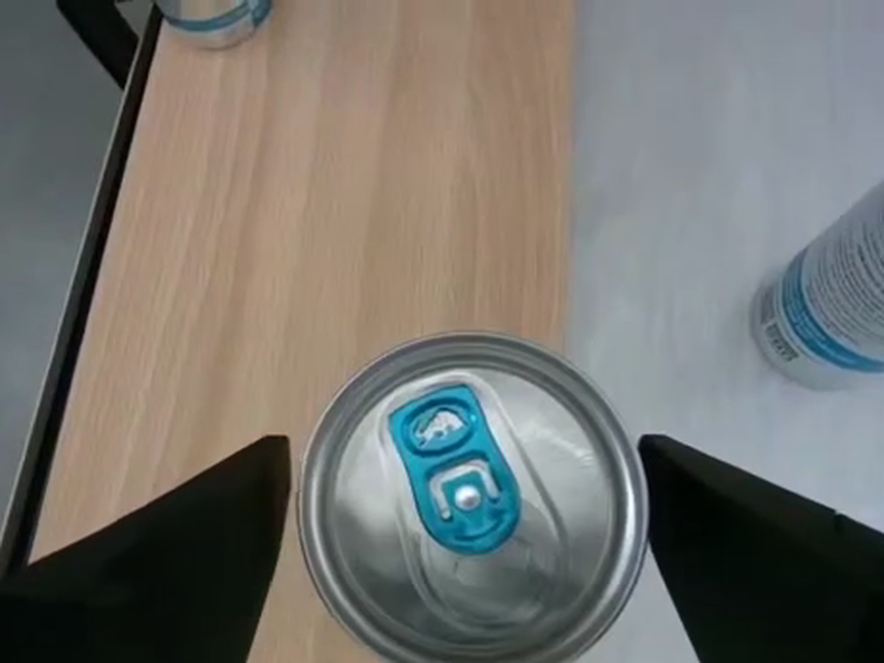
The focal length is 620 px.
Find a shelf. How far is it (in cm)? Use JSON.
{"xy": [354, 212], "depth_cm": 25.3}
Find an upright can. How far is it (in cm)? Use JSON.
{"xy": [473, 510], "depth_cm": 9.2}
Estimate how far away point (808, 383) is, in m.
0.257
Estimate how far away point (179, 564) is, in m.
0.067
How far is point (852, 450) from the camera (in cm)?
25.1
